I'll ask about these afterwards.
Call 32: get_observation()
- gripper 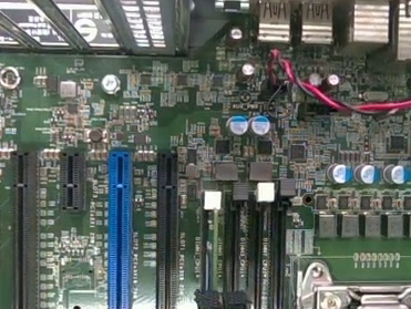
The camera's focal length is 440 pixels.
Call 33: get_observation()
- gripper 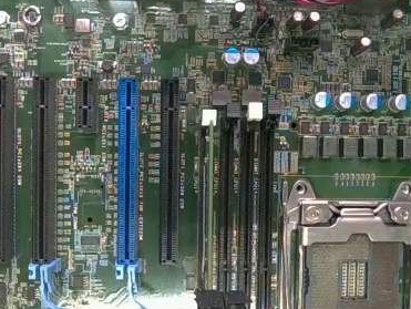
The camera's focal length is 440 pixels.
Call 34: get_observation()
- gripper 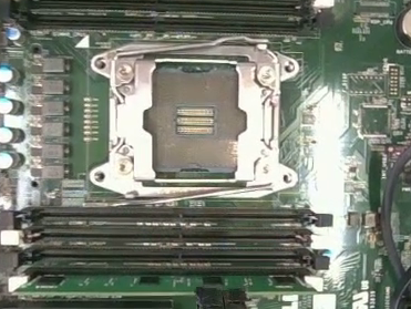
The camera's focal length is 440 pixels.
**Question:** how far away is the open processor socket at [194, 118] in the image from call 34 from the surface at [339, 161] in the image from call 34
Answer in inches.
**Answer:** 3.1 inches

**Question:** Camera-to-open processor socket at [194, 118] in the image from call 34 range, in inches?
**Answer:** 8.6 inches

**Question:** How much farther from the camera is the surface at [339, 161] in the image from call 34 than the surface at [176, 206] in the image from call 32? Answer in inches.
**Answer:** 1.4 inches

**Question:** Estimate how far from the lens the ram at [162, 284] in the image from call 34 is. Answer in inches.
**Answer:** 7.9 inches

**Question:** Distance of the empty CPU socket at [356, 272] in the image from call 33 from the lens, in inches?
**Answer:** 8.9 inches

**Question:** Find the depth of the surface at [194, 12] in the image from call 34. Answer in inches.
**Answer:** 8.7 inches

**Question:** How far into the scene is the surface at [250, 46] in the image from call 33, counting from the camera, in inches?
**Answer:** 8.9 inches

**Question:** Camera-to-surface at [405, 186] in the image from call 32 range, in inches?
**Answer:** 7.9 inches

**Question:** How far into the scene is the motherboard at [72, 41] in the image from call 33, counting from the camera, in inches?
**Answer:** 8.7 inches

